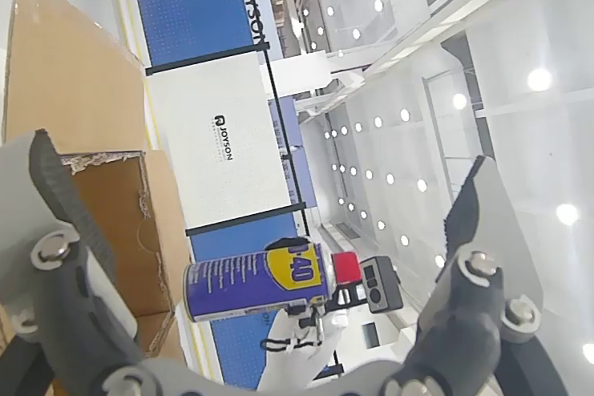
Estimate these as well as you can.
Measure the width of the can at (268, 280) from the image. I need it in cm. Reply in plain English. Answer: The width of the can at (268, 280) is 6.1 centimeters.
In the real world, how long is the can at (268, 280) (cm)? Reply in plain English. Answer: The object referred to as the can at (268, 280) is roughly 16.0 centimeters long.
